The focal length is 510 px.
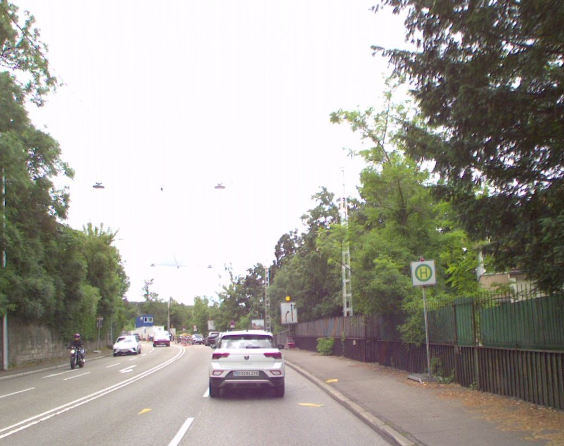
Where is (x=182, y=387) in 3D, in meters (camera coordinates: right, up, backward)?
(-2.76, -4.47, -13.57)

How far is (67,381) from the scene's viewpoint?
1742 centimetres

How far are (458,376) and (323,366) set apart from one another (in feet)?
26.8

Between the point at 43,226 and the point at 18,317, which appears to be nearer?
the point at 18,317

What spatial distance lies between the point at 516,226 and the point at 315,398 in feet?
19.8

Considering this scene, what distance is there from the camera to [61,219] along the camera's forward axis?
1263 inches

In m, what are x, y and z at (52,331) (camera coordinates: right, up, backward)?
(-13.91, -6.42, -30.16)

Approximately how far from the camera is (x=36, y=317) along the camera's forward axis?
1036 inches

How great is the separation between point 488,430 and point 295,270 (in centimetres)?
3260

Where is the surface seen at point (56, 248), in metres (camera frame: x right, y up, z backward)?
(-12.53, -1.48, -28.59)

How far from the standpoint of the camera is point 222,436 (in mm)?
7021

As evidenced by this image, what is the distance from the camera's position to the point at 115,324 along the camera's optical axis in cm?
5191

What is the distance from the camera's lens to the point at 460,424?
22.6 feet

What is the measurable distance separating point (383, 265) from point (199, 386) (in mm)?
6316

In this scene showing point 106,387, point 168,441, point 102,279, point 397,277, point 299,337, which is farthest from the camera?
point 102,279

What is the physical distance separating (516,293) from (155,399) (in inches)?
309

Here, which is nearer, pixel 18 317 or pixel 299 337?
pixel 18 317

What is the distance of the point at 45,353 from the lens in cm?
2862

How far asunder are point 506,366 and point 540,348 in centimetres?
114

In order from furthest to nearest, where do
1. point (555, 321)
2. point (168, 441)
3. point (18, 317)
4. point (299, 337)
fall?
1. point (299, 337)
2. point (18, 317)
3. point (555, 321)
4. point (168, 441)

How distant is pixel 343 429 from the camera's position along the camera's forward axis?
747 centimetres

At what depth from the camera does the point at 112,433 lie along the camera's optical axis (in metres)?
7.55

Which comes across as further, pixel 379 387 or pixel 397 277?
pixel 397 277
